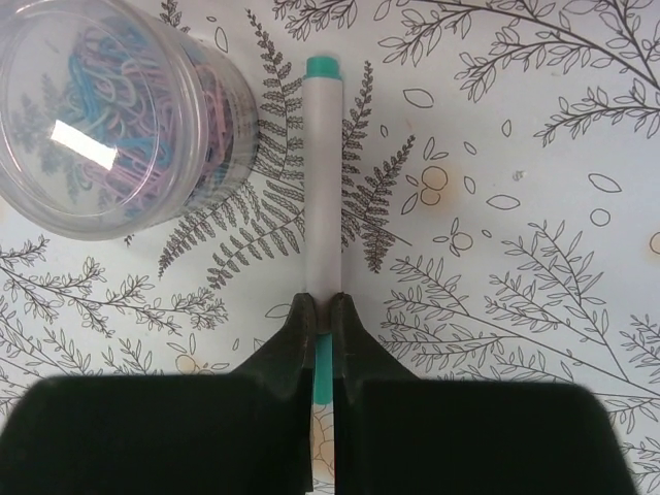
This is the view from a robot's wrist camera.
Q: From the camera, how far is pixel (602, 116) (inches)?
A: About 5.0 inches from the camera.
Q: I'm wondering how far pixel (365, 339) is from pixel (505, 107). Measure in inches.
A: My estimate is 3.5 inches.
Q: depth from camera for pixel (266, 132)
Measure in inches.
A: Close to 5.6 inches.
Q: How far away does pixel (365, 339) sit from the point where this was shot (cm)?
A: Its depth is about 9.9 centimeters.
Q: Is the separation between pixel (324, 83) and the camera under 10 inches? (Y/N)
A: Y
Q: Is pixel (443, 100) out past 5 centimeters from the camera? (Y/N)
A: Y
